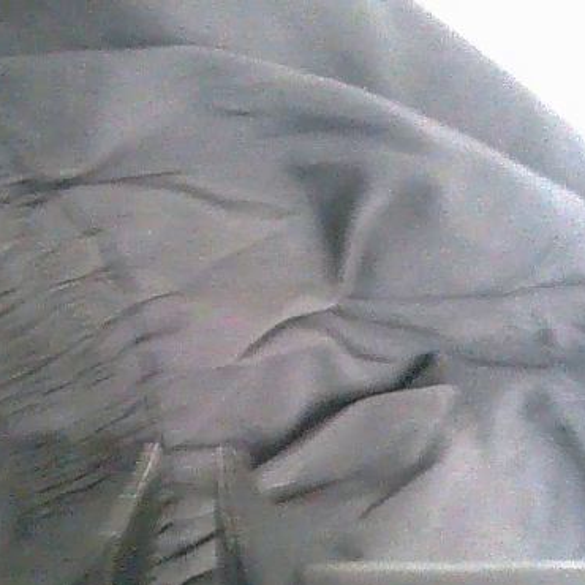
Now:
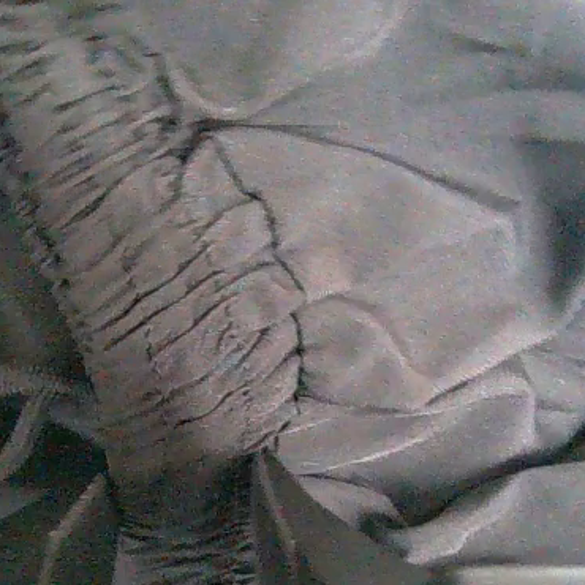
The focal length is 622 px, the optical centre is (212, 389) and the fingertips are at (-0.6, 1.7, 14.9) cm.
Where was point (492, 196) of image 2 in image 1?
[272, 209]
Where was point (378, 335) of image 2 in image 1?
[201, 319]
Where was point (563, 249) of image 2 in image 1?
[331, 239]
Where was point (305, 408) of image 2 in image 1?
[156, 380]
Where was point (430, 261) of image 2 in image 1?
[234, 260]
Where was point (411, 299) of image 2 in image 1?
[224, 289]
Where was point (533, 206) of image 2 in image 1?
[303, 212]
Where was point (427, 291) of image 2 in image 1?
[235, 281]
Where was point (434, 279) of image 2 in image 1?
[239, 272]
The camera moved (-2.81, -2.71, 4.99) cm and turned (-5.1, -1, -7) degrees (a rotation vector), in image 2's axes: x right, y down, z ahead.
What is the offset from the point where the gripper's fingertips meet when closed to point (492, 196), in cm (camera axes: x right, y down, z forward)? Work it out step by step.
Same point in image 1: (272, 209)
Lens distortion: small
With the camera's turn undone = (272, 209) rotated by (5.1, 1, 7) degrees = (311, 157)
Parallax in x = 311 - 492 = -181 px
Pixels from centre = 311 - 212 = 99 px
Depth = (focal length · move right - pixels from centre · move ahead) / parallax = (622 · (-2.81) - 99 · 4.99) / (-181) = (-1747.82 - 494.01) / (-181) = -2241.83 / (-181) = 12.4 cm
Right of the camera = (x - centre x) · depth / focal length = (492 - 212) · 12.4 / 622 = 5.6 cm
Down from the camera = (y - centre y) · depth / focal length = (196 - 389) · 12.4 / 622 = -3.8 cm
Offset = (right, down, depth) - fingertips = (5.6, -3.8, 12.4) - (-0.6, 1.7, 14.9) = (6.2, -5.5, -2.5) cm
Would the fingertips close on that exact spot? no
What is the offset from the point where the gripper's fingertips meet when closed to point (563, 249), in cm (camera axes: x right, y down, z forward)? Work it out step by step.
Same point in image 1: (331, 239)
Lens distortion: small
With the camera's turn undone = (331, 239) rotated by (5.1, 1, 7) degrees = (367, 195)
Parallax in x = 367 - 563 = -196 px
Pixels from centre = 367 - 212 = 155 px
Depth = (focal length · move right - pixels from centre · move ahead) / parallax = (622 · (-2.81) - 155 · 4.99) / (-196) = (-1747.82 - 773.45) / (-196) = -2521.27 / (-196) = 12.9 cm
Right of the camera = (x - centre x) · depth / focal length = (563 - 212) · 12.9 / 622 = 7.3 cm
Down from the camera = (y - centre y) · depth / focal length = (249 - 389) · 12.9 / 622 = -2.9 cm
Offset = (right, down, depth) - fingertips = (7.3, -2.9, 12.9) - (-0.6, 1.7, 14.9) = (7.9, -4.6, -2.0) cm
Would the fingertips close on that exact spot? no
